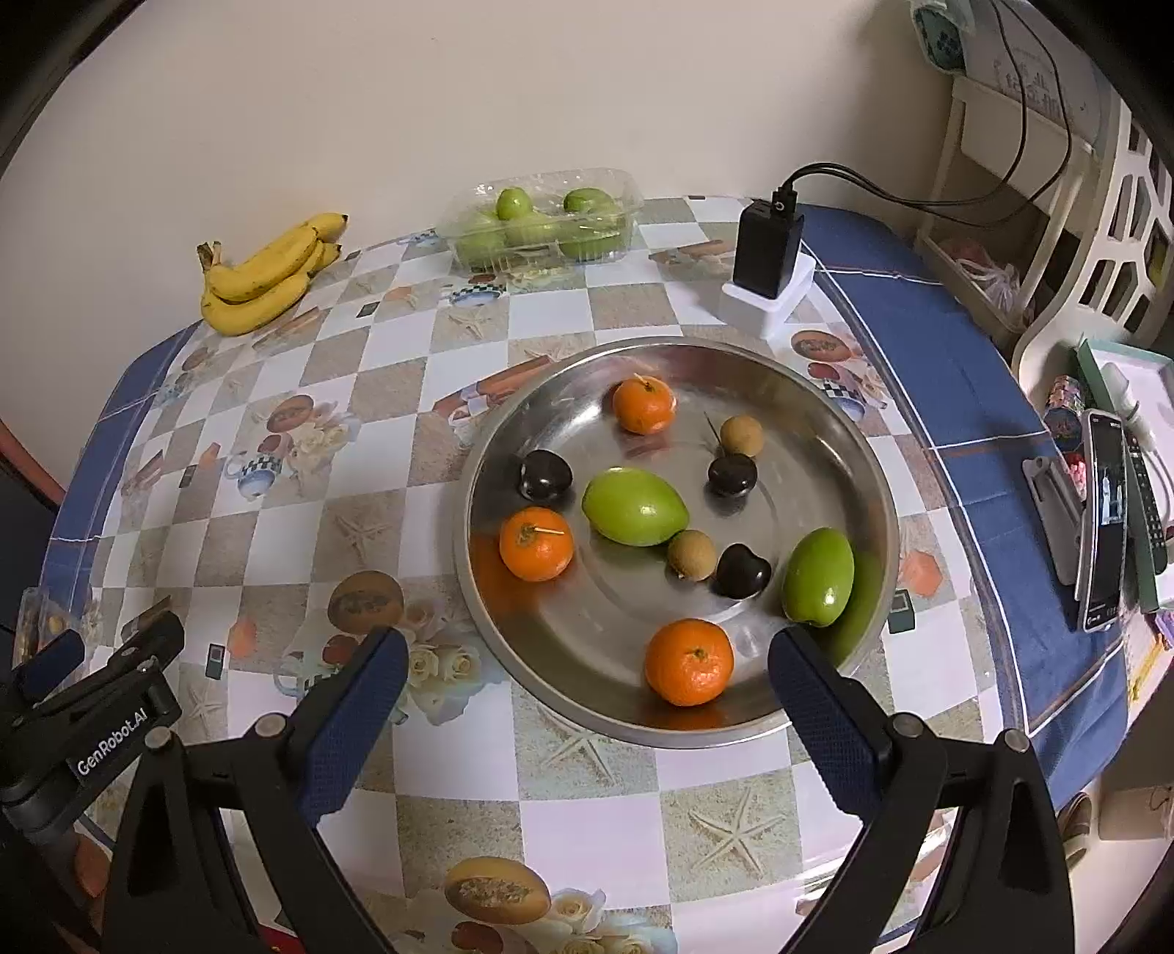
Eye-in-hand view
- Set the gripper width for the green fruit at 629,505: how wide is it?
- 3.8 centimeters.
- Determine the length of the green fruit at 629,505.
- 5.4 centimeters.
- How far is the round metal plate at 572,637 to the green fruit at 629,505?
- 7.3 centimeters.
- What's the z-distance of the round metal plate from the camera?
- 22.2 centimeters.
